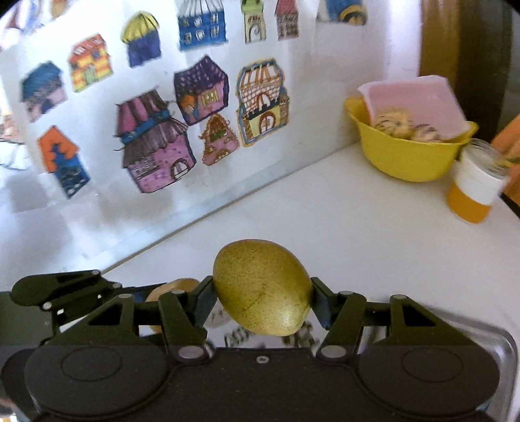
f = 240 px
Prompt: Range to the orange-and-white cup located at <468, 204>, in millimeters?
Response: 248 millimeters.

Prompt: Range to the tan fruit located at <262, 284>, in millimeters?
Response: 110 millimeters.

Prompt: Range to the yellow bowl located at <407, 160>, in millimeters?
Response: 284 millimeters.

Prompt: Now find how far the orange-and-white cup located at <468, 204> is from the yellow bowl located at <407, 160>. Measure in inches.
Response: 4.5 inches.

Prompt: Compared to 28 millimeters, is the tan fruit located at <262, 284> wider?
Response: Yes.

